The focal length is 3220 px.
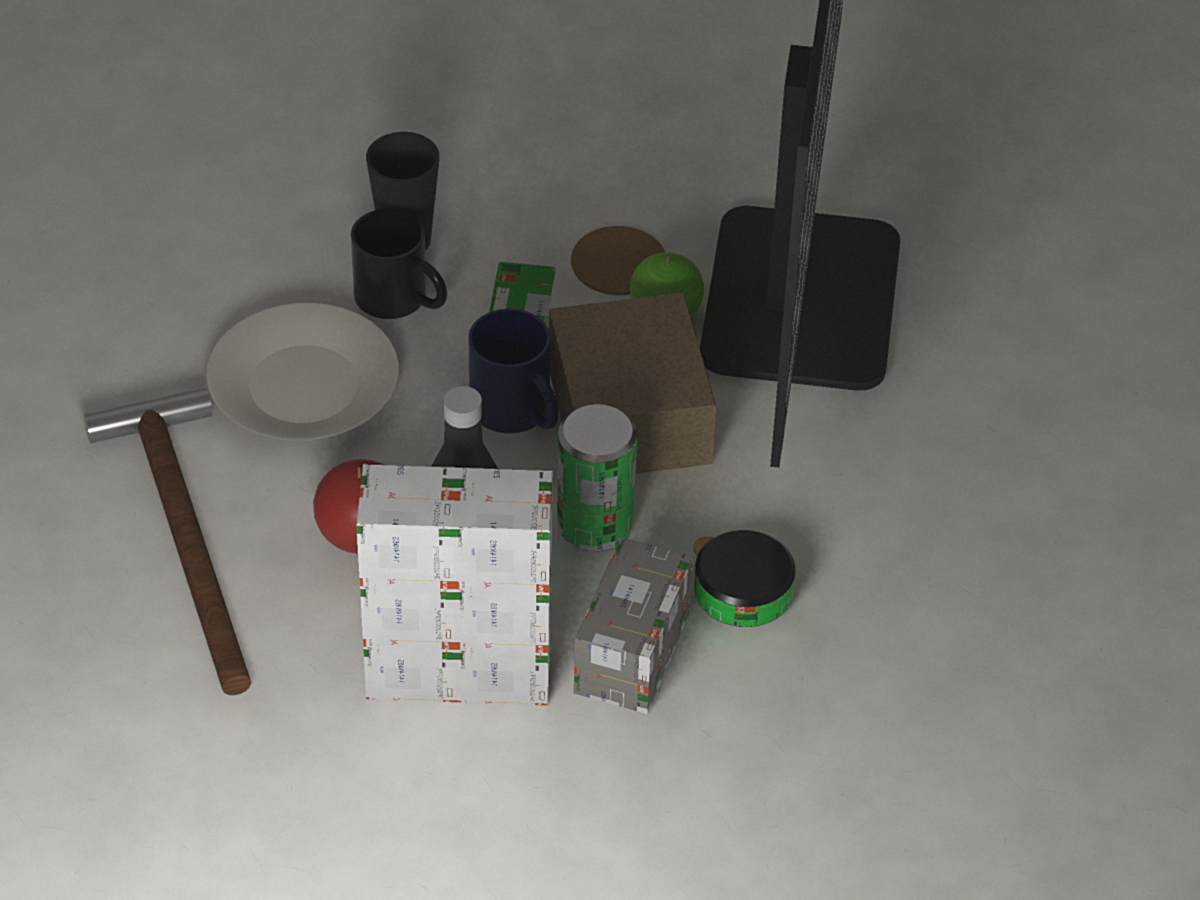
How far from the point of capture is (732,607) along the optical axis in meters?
2.690

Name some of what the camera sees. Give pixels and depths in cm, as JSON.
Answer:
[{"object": "hammer", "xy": [180, 515], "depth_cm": 275.0}, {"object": "can", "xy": [596, 477], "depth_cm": 269.0}]

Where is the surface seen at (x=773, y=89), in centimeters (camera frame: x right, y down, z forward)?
(17.1, -35.6, 317.6)

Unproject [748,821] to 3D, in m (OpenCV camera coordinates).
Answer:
(0.119, 0.297, 2.576)

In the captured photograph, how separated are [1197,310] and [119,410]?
991mm

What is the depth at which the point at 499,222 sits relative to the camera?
9.974 feet

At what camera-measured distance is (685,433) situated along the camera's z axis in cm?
279.9

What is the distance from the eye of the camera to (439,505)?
98.61 inches

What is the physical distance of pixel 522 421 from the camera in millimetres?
2848

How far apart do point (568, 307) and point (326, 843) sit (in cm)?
56.6

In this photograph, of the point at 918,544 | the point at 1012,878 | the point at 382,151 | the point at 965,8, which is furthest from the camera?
the point at 965,8

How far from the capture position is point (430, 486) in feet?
8.261

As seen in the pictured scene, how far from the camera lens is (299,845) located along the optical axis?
255.2cm

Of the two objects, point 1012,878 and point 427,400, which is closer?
point 1012,878

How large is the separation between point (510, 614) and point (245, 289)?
55.7cm

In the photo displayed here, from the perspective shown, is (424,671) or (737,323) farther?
(737,323)

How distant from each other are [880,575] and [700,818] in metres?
0.303

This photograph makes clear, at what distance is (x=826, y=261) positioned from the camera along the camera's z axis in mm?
2999
